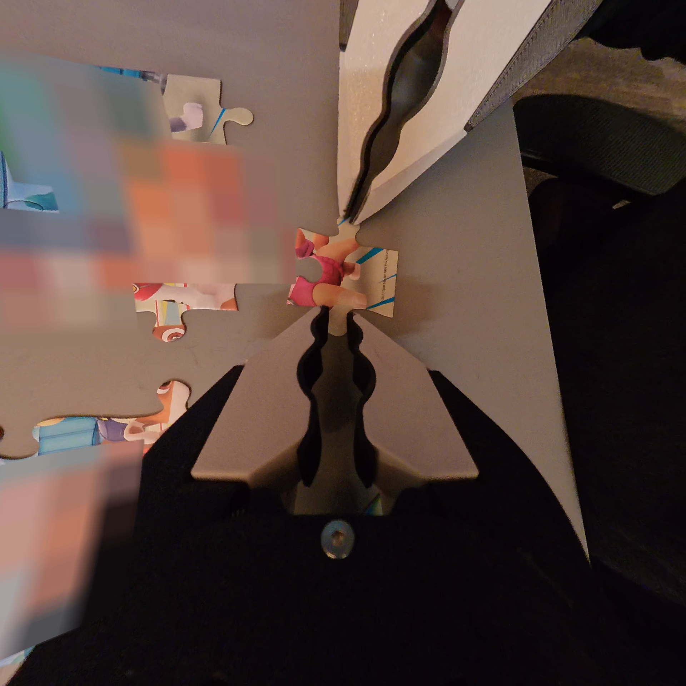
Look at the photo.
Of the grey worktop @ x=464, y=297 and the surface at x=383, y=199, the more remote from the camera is the grey worktop @ x=464, y=297.
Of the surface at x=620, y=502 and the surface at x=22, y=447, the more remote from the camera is the surface at x=620, y=502.
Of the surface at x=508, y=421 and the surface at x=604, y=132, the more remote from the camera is the surface at x=604, y=132.
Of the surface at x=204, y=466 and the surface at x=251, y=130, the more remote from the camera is the surface at x=251, y=130.
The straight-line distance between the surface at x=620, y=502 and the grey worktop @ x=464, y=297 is 13.1 centimeters.
